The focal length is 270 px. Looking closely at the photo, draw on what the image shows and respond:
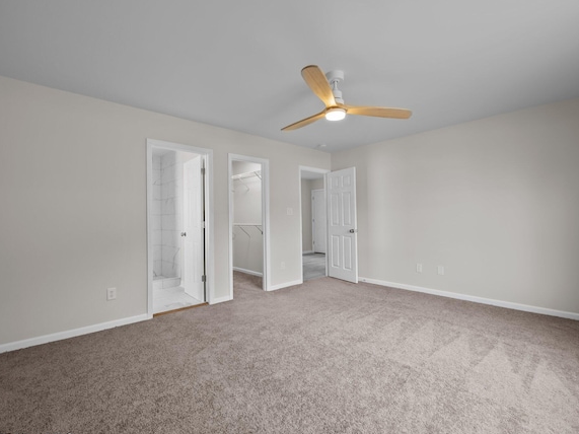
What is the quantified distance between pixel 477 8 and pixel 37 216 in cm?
386

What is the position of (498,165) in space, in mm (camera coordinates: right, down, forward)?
(2707, -663, 3478)

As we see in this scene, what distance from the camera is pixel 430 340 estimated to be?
2531 mm

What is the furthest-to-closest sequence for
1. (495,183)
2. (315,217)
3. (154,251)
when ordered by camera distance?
(315,217), (154,251), (495,183)

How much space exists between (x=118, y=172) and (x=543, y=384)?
4132 mm

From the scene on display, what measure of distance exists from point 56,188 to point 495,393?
13.0 ft

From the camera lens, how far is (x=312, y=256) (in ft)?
27.8

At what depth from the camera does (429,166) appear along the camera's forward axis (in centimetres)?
412

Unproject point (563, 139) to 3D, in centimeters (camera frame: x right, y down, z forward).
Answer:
(312, -88, 304)

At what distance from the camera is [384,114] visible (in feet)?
8.16

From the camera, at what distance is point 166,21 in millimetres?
1811

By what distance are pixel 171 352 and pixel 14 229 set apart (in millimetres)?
1787

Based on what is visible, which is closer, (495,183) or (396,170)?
(495,183)

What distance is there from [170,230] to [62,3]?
4.02m

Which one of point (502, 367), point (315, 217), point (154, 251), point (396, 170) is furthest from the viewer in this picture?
point (315, 217)

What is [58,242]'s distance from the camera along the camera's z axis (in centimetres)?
267

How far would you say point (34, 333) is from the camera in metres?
2.55

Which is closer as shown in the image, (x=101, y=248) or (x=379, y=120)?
(x=101, y=248)

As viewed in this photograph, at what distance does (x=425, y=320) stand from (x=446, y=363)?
926 millimetres

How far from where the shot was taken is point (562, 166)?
9.99 ft

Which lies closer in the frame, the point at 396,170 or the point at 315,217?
the point at 396,170

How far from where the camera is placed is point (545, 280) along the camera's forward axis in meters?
3.15

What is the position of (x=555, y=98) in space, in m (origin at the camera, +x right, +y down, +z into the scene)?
(2.96, -1.31, 2.98)
